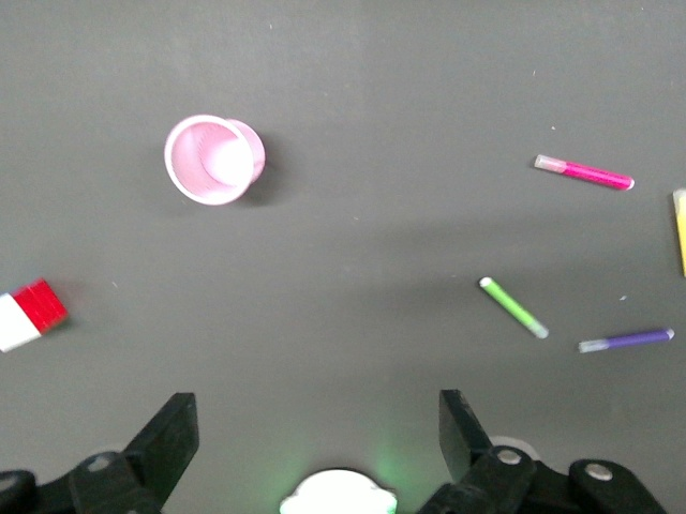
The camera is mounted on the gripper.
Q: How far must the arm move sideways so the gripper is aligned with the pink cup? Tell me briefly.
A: About 15.6 centimetres to the left.
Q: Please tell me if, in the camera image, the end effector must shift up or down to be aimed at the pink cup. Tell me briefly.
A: Up, in the camera frame.
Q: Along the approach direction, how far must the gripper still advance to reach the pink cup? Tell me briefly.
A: Close to 36.5 centimetres.
